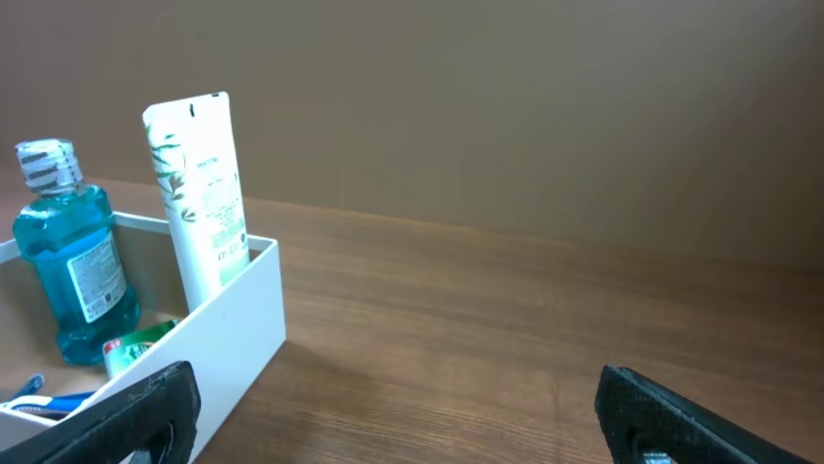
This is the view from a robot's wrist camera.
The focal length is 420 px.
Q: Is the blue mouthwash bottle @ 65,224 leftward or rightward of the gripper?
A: left
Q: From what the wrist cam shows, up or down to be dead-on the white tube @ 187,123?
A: up
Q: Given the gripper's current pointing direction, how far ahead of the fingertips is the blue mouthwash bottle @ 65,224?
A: 192 millimetres
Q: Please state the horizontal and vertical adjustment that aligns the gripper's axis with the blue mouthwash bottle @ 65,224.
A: 242 millimetres left, then 46 millimetres down
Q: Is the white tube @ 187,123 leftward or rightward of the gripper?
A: left
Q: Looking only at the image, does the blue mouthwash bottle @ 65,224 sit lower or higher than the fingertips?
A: higher
